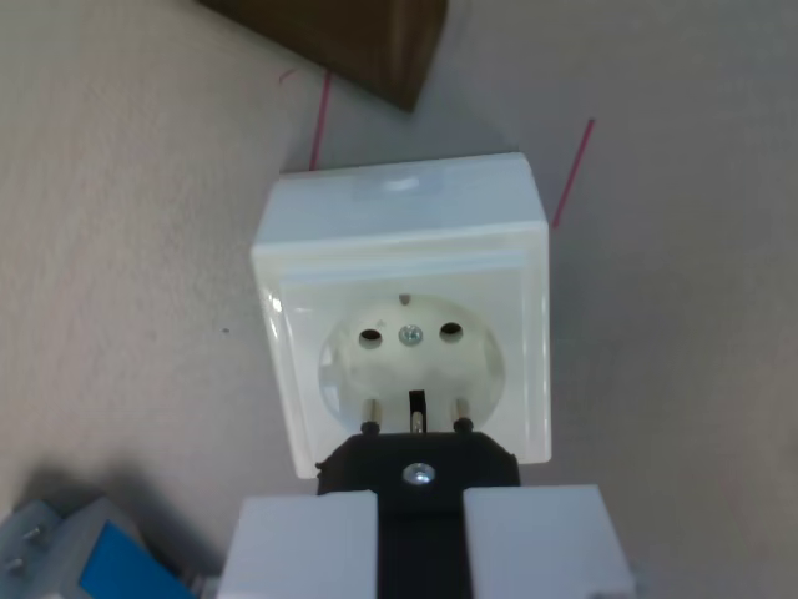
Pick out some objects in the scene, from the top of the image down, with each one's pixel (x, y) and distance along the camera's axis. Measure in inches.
- brown wooden block: [387, 48]; 6.7 in
- white power socket: [385, 283]; 6.0 in

